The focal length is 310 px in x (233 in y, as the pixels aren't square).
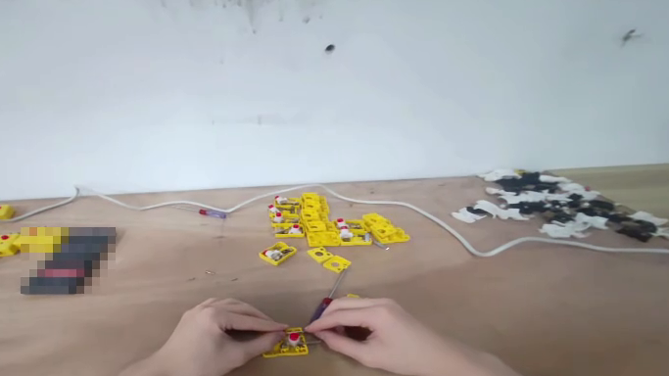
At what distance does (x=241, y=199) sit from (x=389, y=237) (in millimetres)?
283

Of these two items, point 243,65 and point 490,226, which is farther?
point 490,226

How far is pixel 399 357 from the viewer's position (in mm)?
261

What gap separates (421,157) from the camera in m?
0.723

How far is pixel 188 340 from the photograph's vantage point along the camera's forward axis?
9.14 inches

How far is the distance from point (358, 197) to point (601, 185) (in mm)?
489

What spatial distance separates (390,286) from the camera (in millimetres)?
412

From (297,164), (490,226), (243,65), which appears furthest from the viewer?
(297,164)

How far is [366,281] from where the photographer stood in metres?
0.416

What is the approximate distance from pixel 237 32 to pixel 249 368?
22.75 inches

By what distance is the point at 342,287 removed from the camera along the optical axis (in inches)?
15.65

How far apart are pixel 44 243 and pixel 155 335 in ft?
1.047

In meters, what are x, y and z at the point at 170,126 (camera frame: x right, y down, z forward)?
(-0.284, -0.145, 0.529)

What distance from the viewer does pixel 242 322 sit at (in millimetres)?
271

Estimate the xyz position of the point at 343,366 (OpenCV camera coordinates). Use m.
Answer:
(0.014, 0.238, 0.289)

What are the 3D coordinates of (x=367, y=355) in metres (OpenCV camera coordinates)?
(0.033, 0.200, 0.267)

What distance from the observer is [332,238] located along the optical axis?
0.491 metres

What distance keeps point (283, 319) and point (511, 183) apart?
2.071 feet

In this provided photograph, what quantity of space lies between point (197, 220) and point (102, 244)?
0.170 m

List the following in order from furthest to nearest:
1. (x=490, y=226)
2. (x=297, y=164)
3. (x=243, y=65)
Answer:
(x=297, y=164), (x=490, y=226), (x=243, y=65)

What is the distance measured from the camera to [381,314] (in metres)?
0.278
